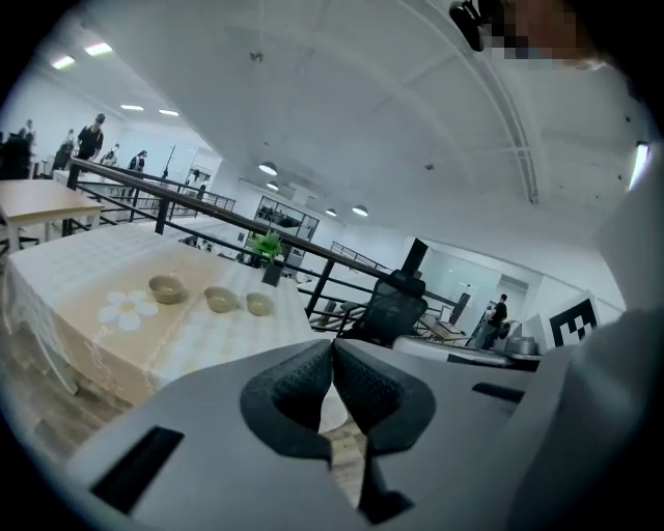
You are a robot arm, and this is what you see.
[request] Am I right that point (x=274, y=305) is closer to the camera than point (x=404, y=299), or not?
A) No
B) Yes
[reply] B
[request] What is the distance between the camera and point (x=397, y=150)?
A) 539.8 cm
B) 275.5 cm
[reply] B
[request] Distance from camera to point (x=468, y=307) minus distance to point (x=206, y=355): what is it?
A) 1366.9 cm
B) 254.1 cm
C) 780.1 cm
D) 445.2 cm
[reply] B
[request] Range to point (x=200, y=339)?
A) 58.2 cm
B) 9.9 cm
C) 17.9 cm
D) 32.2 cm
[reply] D
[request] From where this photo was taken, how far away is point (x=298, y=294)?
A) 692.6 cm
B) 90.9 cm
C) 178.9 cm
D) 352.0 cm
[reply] B
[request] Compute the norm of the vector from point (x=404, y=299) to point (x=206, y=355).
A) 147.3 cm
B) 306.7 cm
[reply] A
